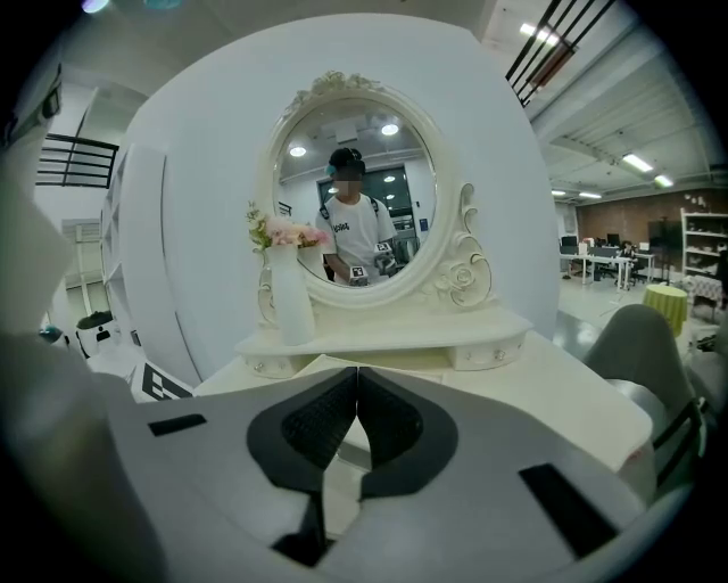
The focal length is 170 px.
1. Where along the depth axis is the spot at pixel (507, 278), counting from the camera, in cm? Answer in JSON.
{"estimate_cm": 36.8}
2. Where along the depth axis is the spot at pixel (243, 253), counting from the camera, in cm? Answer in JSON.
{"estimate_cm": 46.6}
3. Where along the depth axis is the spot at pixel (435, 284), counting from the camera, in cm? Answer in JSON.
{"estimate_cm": 40.0}
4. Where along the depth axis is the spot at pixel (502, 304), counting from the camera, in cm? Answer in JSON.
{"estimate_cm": 37.8}
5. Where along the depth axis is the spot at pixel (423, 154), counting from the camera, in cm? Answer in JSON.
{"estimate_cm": 36.9}
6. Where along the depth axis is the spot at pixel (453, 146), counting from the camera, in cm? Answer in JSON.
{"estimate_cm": 32.7}
